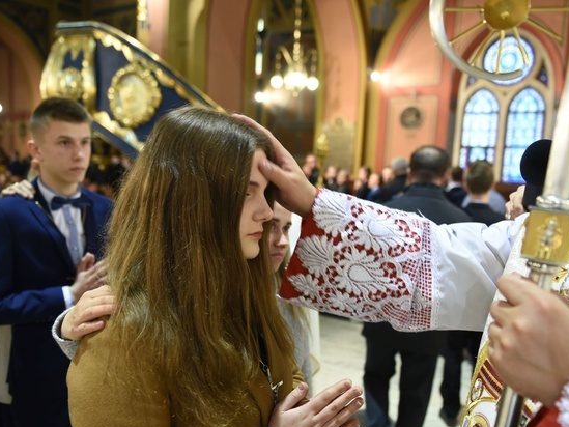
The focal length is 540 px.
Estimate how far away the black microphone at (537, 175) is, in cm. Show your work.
Edge pixels: (538, 140), (526, 210)
True span across the view ≈ 18.6 cm
Apparent span = √((538 - 526)² + (210 - 140)²) = 71 px
Depth = focal length · true span / apparent span = 540 · 18.6 / 71 = 141.5 cm
